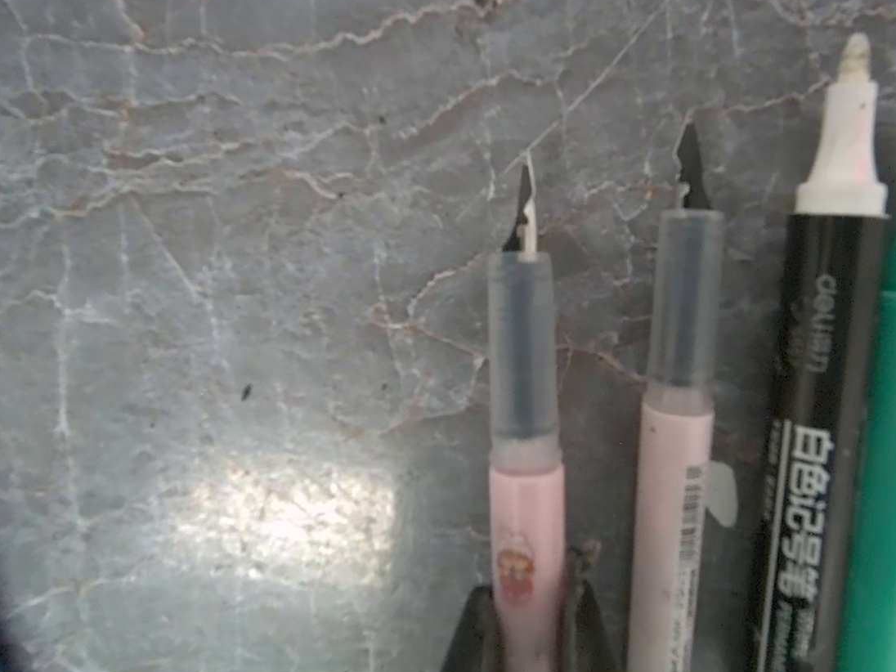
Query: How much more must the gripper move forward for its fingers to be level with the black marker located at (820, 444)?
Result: 0.6 centimeters
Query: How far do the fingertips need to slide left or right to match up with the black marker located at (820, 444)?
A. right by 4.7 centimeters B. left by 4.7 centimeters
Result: A. right by 4.7 centimeters
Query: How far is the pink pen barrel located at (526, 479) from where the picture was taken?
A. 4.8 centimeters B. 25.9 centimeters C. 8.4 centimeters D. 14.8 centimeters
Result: C. 8.4 centimeters
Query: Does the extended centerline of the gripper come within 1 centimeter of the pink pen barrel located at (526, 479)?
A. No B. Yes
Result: A. No
